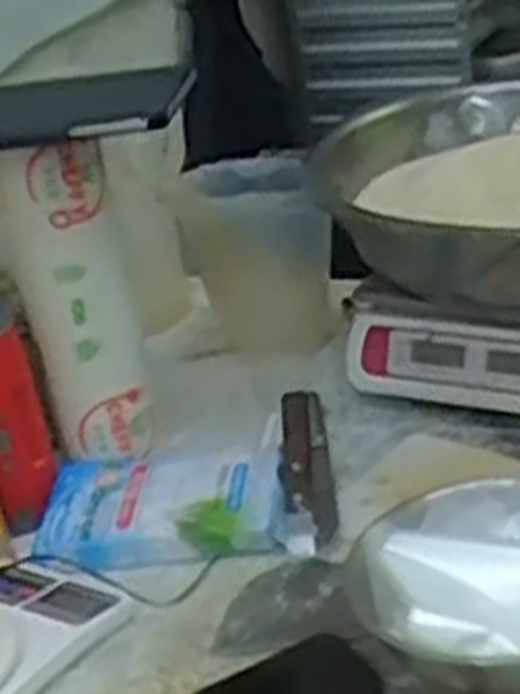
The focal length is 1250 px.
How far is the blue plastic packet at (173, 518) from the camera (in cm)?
99.4
